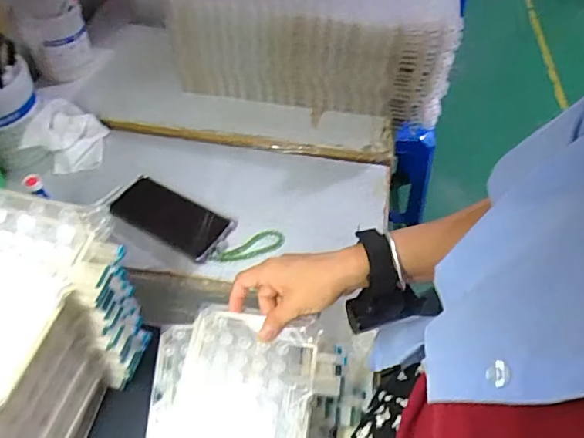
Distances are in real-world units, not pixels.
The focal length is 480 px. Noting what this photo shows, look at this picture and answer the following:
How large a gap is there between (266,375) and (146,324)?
0.184m

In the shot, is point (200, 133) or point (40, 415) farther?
point (200, 133)

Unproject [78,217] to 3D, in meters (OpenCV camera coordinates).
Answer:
(-0.186, -0.002, 0.416)

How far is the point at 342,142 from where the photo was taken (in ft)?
2.510

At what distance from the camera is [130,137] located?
2.558 feet

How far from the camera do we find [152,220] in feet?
2.181

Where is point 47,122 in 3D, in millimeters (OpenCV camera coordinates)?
(-357, -140, 696)

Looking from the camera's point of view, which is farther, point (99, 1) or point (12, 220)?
point (99, 1)

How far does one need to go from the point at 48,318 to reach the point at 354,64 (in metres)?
0.542

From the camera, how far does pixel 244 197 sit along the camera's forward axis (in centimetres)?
70.4

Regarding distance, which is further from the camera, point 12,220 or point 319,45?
point 319,45

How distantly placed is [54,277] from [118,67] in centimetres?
65.7

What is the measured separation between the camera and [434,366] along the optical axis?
0.268 meters

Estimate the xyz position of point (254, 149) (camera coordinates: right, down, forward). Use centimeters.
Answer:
(-6.0, -11.1, 76.1)

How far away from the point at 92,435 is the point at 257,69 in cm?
56.1

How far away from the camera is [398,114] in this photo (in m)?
0.740

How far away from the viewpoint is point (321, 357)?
47.0 cm

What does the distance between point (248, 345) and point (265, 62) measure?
0.465 meters

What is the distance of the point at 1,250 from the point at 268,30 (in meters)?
0.490

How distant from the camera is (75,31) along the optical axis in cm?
79.6

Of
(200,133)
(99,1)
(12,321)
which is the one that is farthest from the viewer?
(99,1)

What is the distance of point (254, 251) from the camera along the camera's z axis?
642 millimetres

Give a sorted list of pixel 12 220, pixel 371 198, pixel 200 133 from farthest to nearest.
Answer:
pixel 200 133 > pixel 371 198 > pixel 12 220
